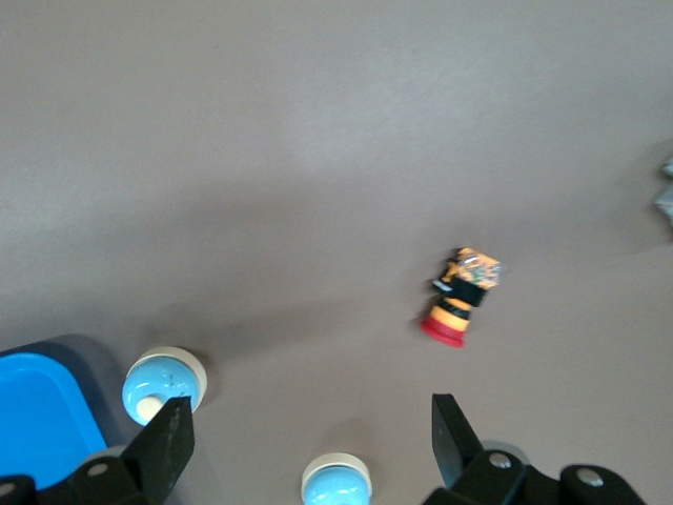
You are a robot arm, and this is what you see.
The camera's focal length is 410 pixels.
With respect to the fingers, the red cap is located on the right.
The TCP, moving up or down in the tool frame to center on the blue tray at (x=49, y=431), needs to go 0.115 metres down.
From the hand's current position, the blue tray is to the left.
